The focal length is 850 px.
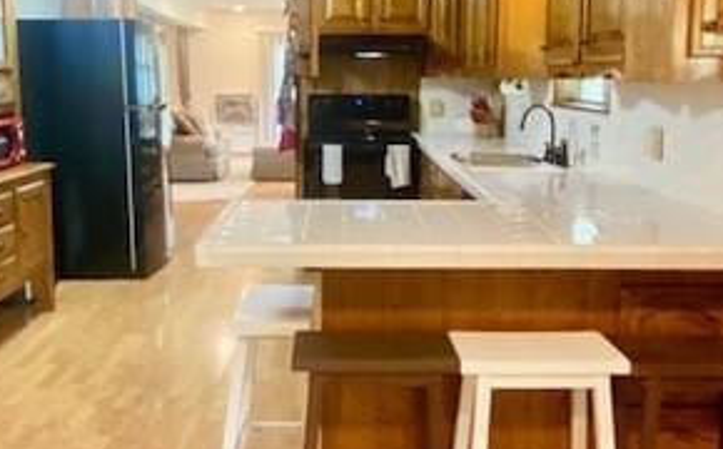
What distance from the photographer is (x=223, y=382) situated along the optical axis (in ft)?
12.5

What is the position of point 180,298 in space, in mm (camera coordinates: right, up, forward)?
(-1099, -446, 5241)

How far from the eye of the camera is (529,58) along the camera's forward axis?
12.8ft

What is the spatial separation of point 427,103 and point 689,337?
3.45 meters

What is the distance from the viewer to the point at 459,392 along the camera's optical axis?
243 centimetres

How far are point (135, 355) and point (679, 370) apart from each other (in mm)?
2856

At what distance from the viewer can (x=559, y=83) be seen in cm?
425

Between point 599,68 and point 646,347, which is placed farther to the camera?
point 599,68

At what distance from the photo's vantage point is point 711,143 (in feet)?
8.50

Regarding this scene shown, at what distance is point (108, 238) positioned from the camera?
565cm

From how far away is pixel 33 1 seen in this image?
616 cm

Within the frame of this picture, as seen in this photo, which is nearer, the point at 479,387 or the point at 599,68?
the point at 479,387

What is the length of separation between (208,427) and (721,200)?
203 cm

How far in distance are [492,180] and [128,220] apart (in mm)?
3061

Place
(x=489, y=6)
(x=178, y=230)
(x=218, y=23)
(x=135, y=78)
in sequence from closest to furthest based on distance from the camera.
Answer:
(x=489, y=6) → (x=135, y=78) → (x=178, y=230) → (x=218, y=23)

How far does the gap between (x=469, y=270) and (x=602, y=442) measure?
54 cm

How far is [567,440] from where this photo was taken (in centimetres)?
250

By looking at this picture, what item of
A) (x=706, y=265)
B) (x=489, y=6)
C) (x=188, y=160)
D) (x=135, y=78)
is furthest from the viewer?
(x=188, y=160)

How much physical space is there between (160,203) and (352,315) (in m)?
3.90

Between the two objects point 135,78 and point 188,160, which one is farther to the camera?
point 188,160

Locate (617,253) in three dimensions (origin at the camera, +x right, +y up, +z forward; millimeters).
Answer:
(627, -69, 2072)

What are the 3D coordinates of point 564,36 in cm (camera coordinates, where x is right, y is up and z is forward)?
(75, 70, 311)

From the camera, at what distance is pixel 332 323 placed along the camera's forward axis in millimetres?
2409
